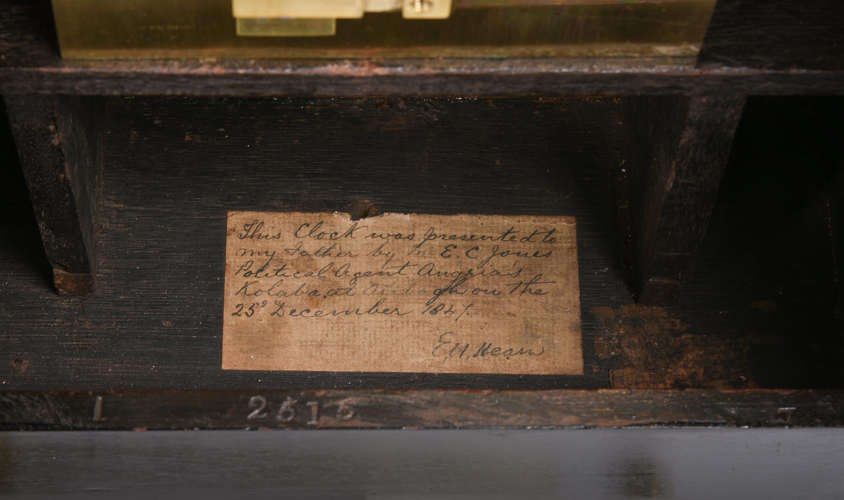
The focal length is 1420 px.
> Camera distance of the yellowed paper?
Roughly 16.3 inches.
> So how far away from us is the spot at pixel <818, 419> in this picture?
Its depth is about 15.0 inches.
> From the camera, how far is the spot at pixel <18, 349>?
Estimated at 16.1 inches.
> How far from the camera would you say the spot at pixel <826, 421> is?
That's 15.0 inches.
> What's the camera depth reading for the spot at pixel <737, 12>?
Looks like 13.6 inches.
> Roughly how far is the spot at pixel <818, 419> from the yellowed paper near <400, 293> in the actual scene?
4.8 inches
